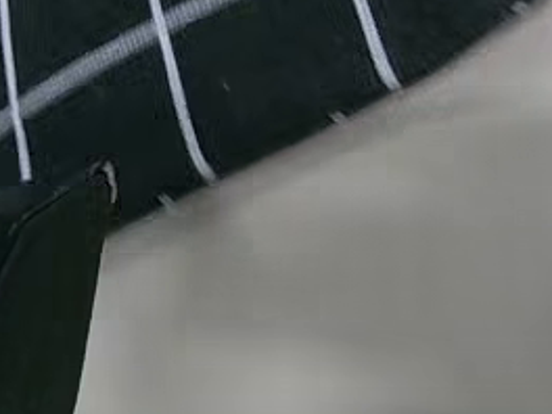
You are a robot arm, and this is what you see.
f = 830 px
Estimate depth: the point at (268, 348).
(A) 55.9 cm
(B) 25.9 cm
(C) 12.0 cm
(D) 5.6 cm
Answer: (C) 12.0 cm
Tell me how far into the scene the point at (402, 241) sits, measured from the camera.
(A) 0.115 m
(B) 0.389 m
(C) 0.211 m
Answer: (A) 0.115 m
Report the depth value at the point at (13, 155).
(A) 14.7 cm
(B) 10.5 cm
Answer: (A) 14.7 cm
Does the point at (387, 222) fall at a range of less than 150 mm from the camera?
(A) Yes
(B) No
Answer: (A) Yes
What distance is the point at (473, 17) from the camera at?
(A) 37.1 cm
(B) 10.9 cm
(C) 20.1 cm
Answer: (B) 10.9 cm
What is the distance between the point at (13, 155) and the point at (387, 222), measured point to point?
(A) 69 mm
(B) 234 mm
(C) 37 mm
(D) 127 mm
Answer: (A) 69 mm
